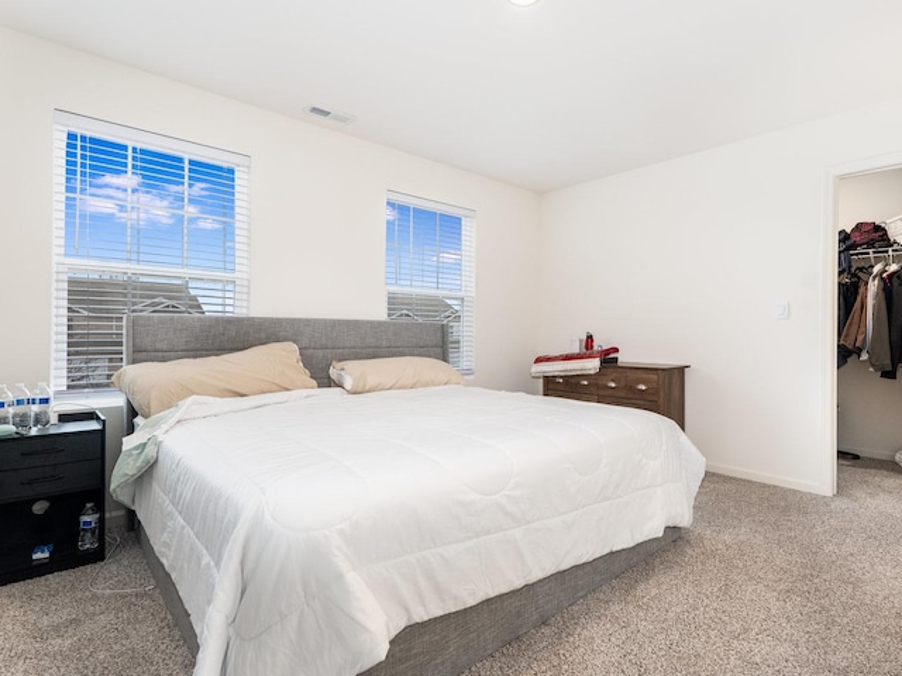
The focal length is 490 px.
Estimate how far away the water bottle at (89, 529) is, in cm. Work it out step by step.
Edges: (90, 502), (88, 551)
Actual size ≈ 22.1 cm
Size in pixels = sqrt((90 - 88)^2 + (551 - 502)^2) = 49 px
Distance = focal length * actual size / size in pixels = 490 * 22.1 / 49 = 221.0 cm
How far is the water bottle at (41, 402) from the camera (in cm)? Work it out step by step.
Edges: (41, 383), (43, 427)
Actual size ≈ 20.0 cm
Size in pixels = sqrt((43 - 41)^2 + (427 - 383)^2) = 44 px
Distance = focal length * actual size / size in pixels = 490 * 20.0 / 44 = 222.7 cm
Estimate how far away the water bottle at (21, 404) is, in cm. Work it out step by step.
Edges: (22, 383), (22, 430)
Actual size ≈ 20.4 cm
Size in pixels = 430 - 383 = 47 px
Distance = focal length * actual size / size in pixels = 490 * 20.4 / 47 = 212.7 cm
